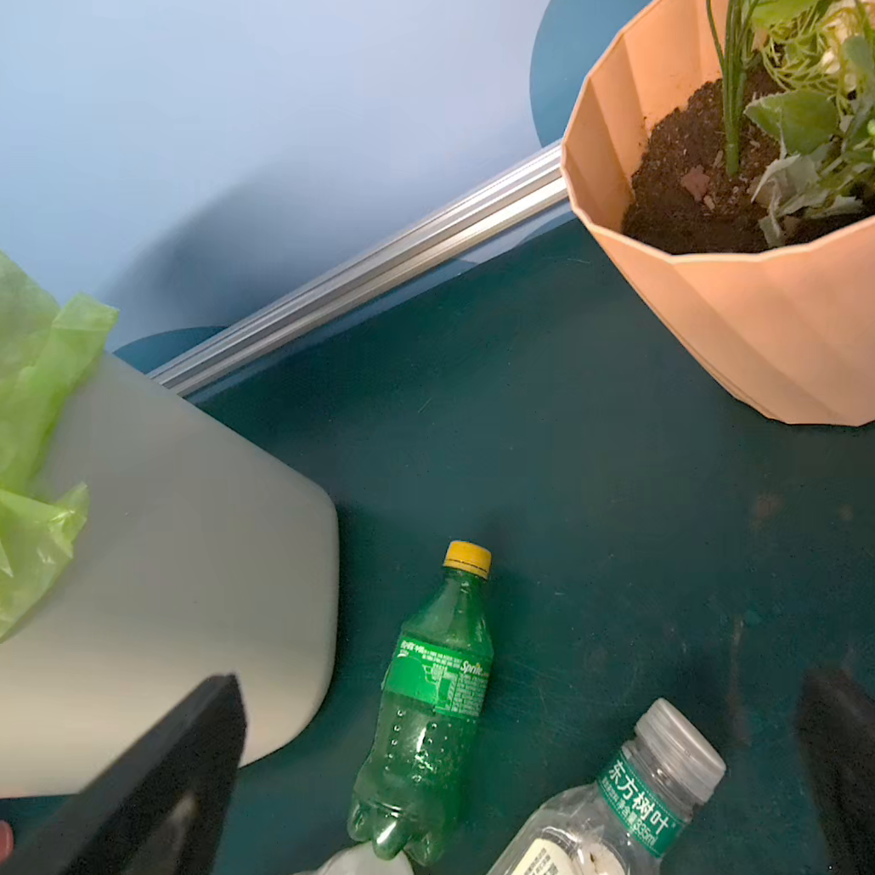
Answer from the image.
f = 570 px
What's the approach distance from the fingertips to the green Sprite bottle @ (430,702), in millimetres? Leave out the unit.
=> 154
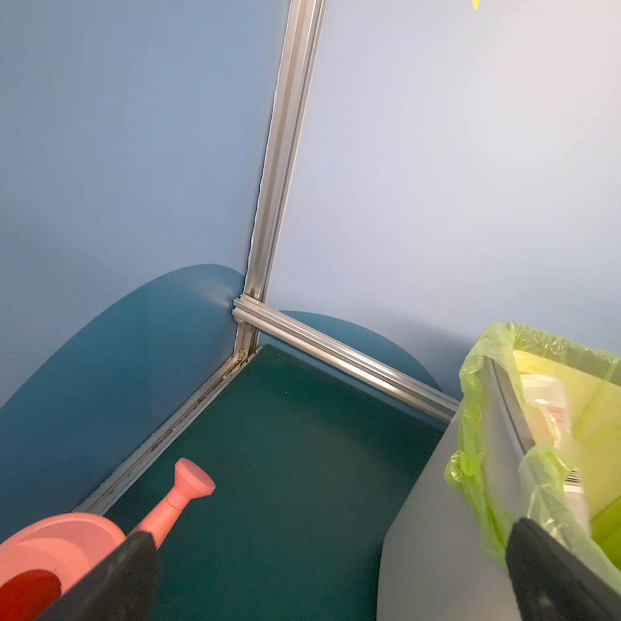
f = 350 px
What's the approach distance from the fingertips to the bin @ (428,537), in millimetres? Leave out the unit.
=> 130
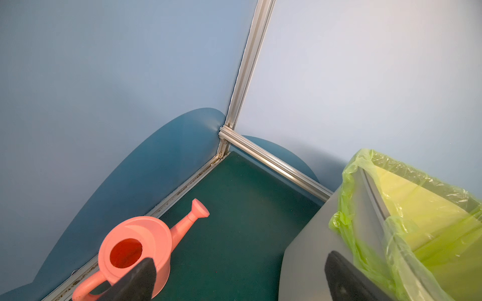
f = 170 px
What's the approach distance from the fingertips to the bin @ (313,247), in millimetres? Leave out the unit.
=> 137
